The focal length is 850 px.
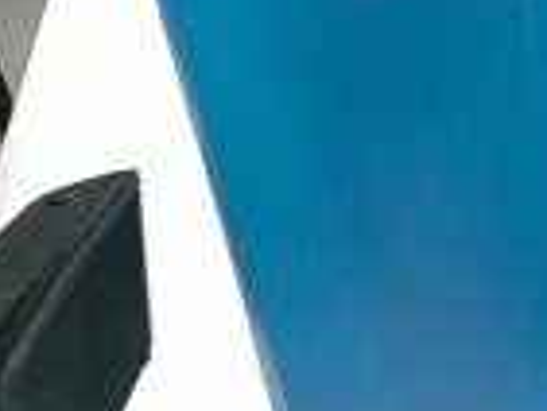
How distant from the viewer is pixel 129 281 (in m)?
0.095

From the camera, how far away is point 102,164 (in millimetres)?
362

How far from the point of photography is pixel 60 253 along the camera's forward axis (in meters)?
0.080

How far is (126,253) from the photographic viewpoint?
0.094 meters

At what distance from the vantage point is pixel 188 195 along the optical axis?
344 millimetres

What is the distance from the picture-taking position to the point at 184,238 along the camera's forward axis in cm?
32.5
